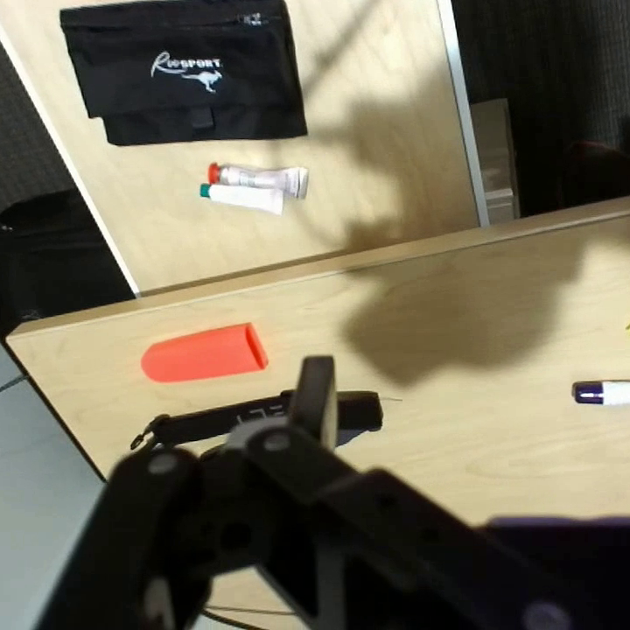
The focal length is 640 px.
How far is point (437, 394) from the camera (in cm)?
55.1
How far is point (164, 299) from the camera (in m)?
0.538
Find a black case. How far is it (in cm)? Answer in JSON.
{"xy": [184, 62], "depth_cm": 48.1}
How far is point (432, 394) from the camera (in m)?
0.552
